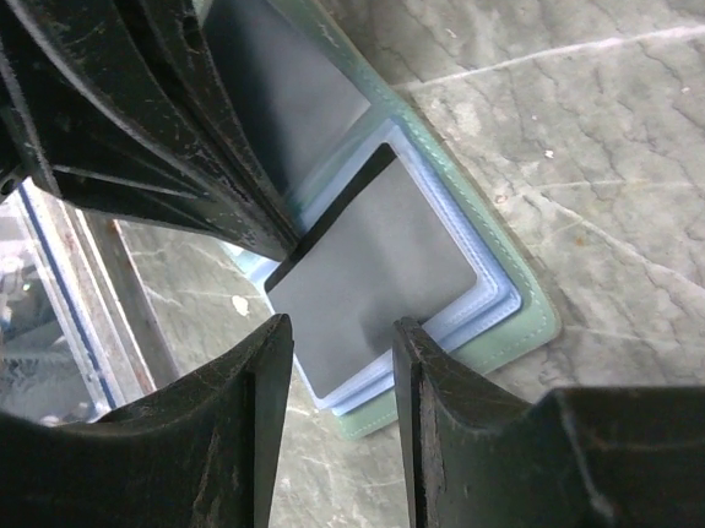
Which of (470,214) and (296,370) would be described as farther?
(296,370)

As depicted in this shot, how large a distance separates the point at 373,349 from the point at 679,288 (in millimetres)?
92

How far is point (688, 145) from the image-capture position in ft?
0.36

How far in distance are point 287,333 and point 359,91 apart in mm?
80

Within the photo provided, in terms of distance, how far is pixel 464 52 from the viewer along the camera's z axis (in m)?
0.14

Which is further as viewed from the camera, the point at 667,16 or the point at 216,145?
the point at 216,145

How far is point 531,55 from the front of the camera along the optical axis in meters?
0.13

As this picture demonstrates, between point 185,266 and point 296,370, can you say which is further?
point 185,266

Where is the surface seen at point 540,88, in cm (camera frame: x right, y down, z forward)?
(5.0, -4.7, 12.7)

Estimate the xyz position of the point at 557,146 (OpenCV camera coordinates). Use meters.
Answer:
(0.055, -0.032, 0.128)

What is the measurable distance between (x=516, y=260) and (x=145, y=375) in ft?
0.80

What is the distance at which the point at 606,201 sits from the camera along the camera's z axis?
12.4 cm

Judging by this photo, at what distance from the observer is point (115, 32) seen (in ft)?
0.37

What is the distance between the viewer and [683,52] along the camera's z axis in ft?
0.35

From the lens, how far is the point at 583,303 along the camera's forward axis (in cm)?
13.3

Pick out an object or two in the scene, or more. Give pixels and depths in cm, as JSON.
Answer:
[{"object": "grey card", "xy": [375, 265], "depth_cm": 16.2}]

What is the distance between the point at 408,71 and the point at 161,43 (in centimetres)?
7.1

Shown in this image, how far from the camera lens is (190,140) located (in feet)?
0.46
